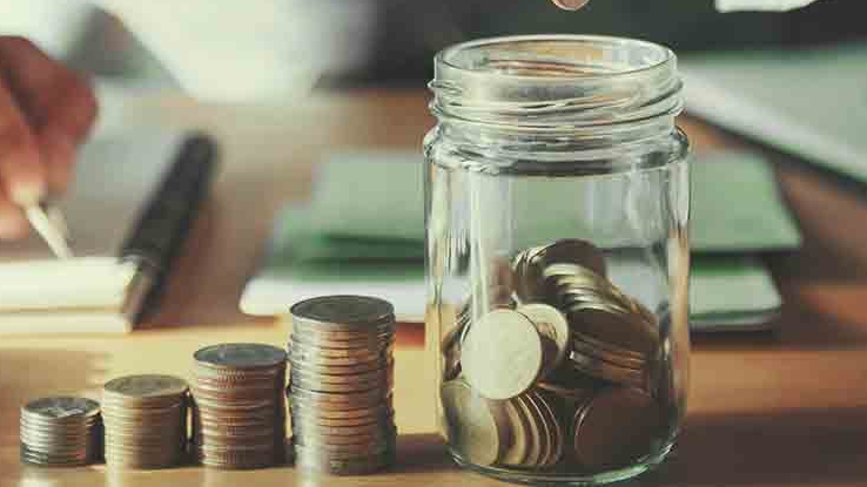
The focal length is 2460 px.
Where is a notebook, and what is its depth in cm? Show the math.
Location: (391, 241)
Edges: (274, 241), (798, 241)
Size in pixels = 798 - 274 = 524 px
Real size ≈ 16.0 cm
Depth = focal length * real size / size in pixels = 2460 * 16.0 / 524 = 75.1 cm
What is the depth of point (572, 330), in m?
0.589
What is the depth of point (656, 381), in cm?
60.3
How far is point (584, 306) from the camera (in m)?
0.595
